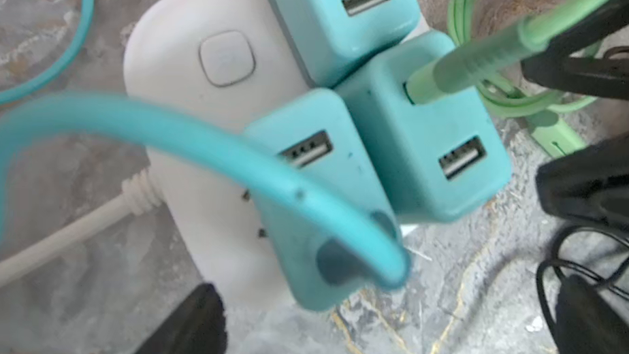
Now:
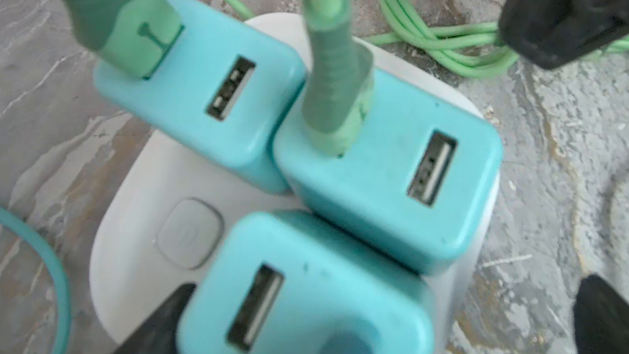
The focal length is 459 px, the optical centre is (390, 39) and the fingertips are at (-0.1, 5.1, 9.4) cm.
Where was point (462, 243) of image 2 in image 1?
[453, 216]
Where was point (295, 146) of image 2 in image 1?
[386, 72]
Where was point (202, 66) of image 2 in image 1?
out of view
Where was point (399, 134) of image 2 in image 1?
[455, 120]
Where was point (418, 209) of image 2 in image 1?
[439, 175]
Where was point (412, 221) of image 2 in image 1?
[432, 179]
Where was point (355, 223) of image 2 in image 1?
[388, 151]
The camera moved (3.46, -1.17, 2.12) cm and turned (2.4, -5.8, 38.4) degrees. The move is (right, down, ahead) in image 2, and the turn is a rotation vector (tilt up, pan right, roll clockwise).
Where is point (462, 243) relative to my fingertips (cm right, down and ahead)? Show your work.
In image 1: (453, 216)
Lens distortion: small
With the camera's turn undone = (453, 216) rotated by (-2.4, 5.8, -38.4) degrees = (607, 146)
Shift in x = 607 − 462 = 145 px
Pixels from centre = 607 − 390 = 217 px
Depth = (focal length × move right − pixels from centre × move ahead) / shift = (459 × 3.46 − 217 × 2.12) / 145 = (1588.14 − 460.04) / 145 = 1128.1 / 145 = 7.8 cm
Right of the camera ≈ 1.2 cm
Down from the camera ≈ 3.2 cm
From the fingertips = (right, down, depth) − fingertips = (1.2, 3.2, 7.8) − (-0.1, 5.1, 9.4) = (1.3, -1.9, -1.6) cm
Between the fingers? no
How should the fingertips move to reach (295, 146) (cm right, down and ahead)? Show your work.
In image 1: (386, 72)
Lens distortion: small
With the camera's turn undone = (386, 72) rotated by (-2.4, 5.8, -38.4) degrees = (457, 70)
Shift in x = 457 − 295 = 162 px
Pixels from centre = 457 − 390 = 67 px
Depth = (focal length × move right − pixels from centre × move ahead) / shift = (459 × 3.46 − 67 × 2.12) / 162 = (1588.14 − 142.04) / 162 = 1446.1 / 162 = 8.9 cm
Right of the camera ≈ -1.9 cm
Down from the camera ≈ 1.9 cm
From the fingertips = (right, down, depth) − fingertips = (-1.9, 1.9, 8.9) − (-0.1, 5.1, 9.4) = (-1.8, -3.2, -0.5) cm
Between the fingers? no
